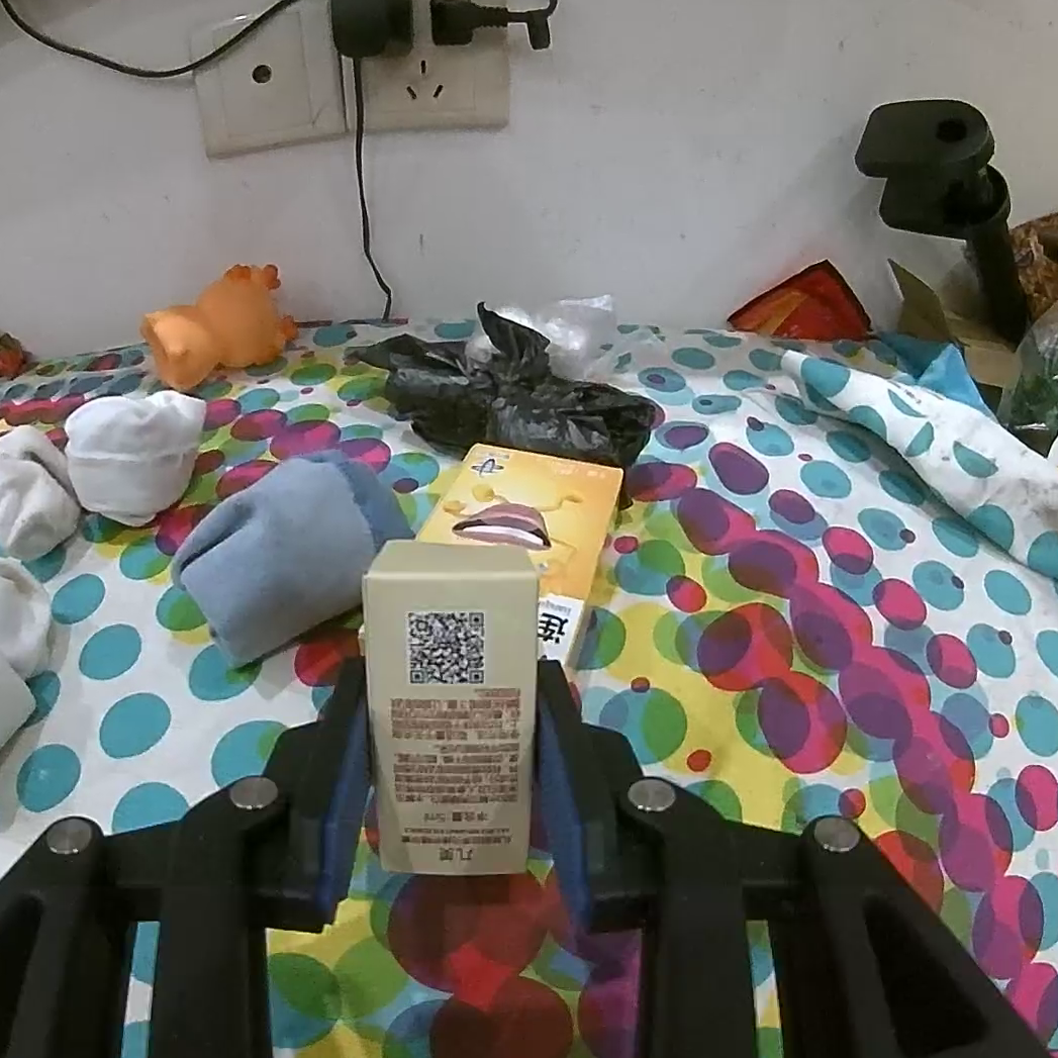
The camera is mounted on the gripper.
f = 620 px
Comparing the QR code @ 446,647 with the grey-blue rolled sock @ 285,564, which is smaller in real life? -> QR code
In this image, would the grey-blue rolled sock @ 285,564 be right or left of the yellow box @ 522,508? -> left
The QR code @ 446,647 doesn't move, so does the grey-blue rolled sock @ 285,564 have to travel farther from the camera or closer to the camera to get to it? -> closer
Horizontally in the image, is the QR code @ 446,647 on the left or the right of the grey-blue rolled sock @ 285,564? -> right
